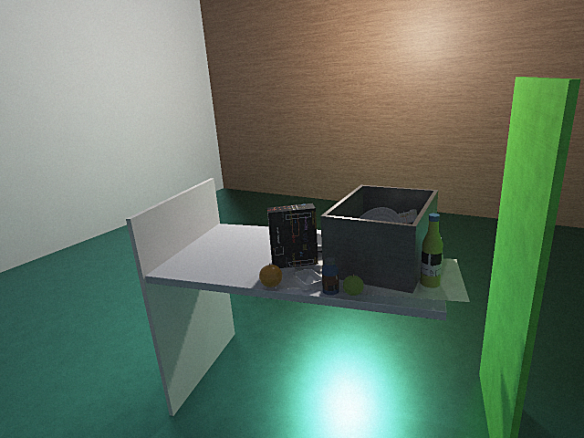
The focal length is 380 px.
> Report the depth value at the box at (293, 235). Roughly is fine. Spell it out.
one hundred thirty-six centimetres
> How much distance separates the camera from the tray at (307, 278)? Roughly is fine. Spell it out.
one hundred thirty centimetres
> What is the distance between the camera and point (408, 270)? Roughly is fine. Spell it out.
one hundred sixteen centimetres
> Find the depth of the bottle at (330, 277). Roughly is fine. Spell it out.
one hundred eighteen centimetres
